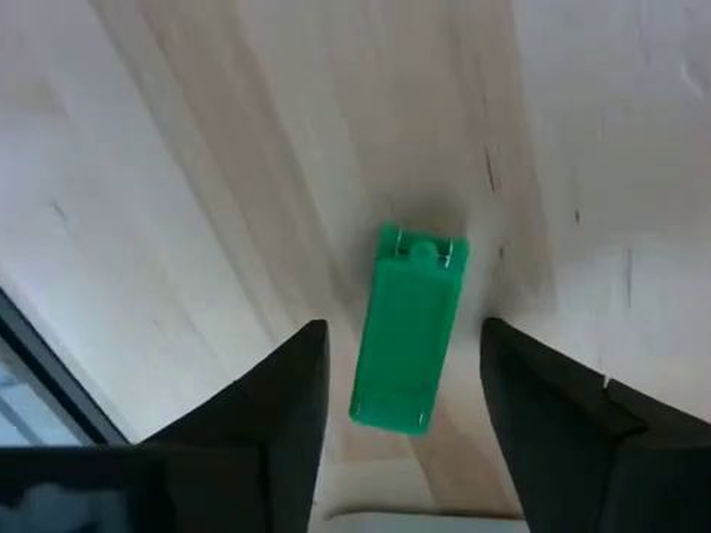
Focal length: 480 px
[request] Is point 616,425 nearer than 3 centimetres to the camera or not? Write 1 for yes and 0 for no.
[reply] 0
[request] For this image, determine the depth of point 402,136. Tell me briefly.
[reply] Approximately 9.1 centimetres.
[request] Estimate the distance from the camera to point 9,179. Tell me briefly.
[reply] 11.7 centimetres from the camera.
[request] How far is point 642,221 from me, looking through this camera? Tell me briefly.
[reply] Depth: 9.0 centimetres.
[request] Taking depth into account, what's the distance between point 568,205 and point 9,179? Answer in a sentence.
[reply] It's about 12.6 centimetres.
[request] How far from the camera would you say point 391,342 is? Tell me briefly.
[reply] Maybe 9.4 centimetres.
